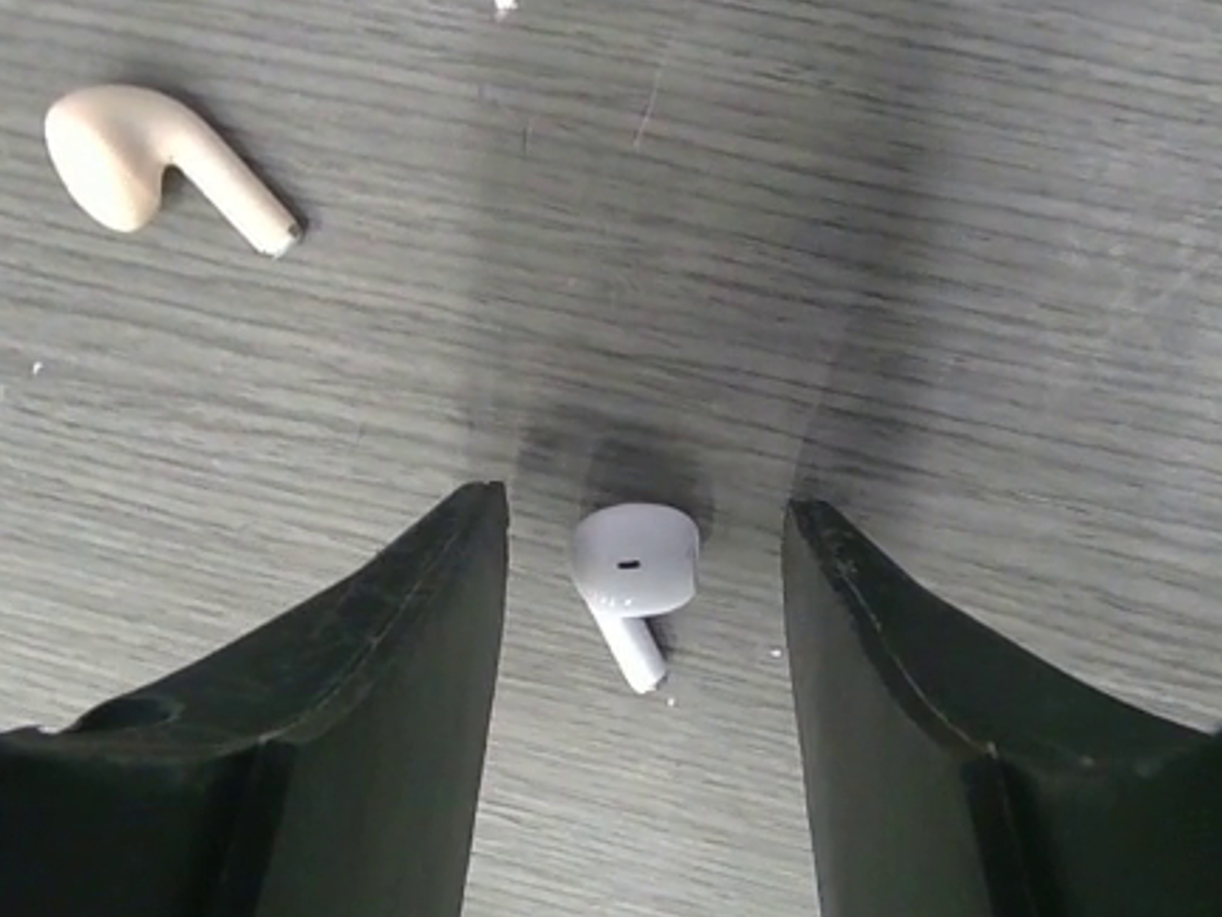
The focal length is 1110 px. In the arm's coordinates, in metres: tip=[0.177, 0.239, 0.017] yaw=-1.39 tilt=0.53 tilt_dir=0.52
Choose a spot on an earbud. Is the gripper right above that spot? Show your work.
Earbud: pixel (635, 553)
Spot straight below the gripper: (639, 531)
Error right in the image ≈ 0.000 m
Error up in the image ≈ -0.002 m
Image right, in the arm's axes = (cos(yaw), sin(yaw)) = (cos(-1.39), sin(-1.39)) = (0.180, -0.984)
Image up, in the arm's axes = (-sin(yaw), cos(yaw)) = (0.984, 0.180)
Move = error right · image right + error up · image up = 0.000 · (0.180, -0.984) + (-0.002) · (0.984, 0.180) = (-0.002, 0.000) m
Goal = tip + move = (0.177, 0.239) + (-0.002, 0.000) = (0.175, 0.239) m
Distance to move = √((-0.002)² + 0.000²) = 0.002 m
Lined up (within 0.02 m)? 0.002 < 0.02, so yes
